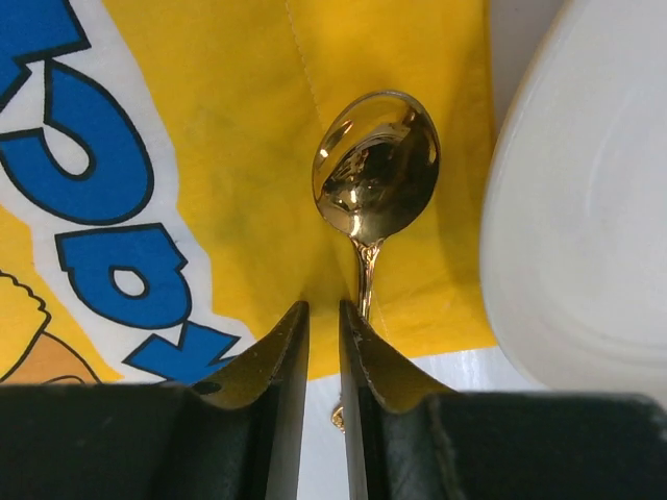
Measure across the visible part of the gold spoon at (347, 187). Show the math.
True size ≈ 3.2 cm
Opposite edges: (312, 169), (412, 220)
Size in pixels = √((412 − 312)² + (220 − 169)²) = 112 px
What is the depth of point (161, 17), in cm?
9.5
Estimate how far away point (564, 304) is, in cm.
14.8
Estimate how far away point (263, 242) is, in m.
0.131
